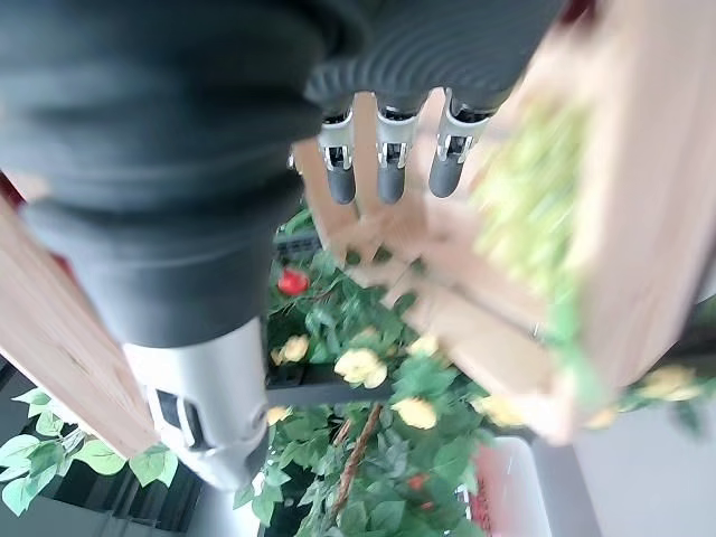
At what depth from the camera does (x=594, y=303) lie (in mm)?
152

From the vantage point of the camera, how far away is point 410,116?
147 millimetres

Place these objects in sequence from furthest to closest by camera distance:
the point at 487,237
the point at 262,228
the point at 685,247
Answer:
1. the point at 487,237
2. the point at 685,247
3. the point at 262,228

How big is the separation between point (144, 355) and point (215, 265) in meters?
0.03

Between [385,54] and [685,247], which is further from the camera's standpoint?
[685,247]

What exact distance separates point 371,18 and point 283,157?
2.9 cm

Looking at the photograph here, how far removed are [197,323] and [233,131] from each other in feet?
0.12

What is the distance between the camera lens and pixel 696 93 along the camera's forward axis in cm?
11.6

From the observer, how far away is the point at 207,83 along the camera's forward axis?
4.6cm

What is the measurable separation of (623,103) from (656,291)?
0.11m

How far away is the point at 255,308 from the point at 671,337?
0.26 meters

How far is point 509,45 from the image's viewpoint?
0.242 ft

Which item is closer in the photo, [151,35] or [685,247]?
[151,35]

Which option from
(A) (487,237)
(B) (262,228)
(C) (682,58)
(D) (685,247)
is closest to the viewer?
(B) (262,228)

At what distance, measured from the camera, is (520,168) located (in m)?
0.20

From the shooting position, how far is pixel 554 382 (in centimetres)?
21.2

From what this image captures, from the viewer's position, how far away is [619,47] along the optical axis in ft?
0.33

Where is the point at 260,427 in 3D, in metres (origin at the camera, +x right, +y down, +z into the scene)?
(-0.021, 0.036, 0.091)

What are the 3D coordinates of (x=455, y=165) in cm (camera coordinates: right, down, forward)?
(5.1, -5.4, 15.9)

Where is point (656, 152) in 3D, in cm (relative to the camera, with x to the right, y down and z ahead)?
(11.0, -4.6, 12.3)

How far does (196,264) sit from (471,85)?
0.08 meters

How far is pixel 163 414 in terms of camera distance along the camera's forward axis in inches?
3.10

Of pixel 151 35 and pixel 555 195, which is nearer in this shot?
pixel 151 35
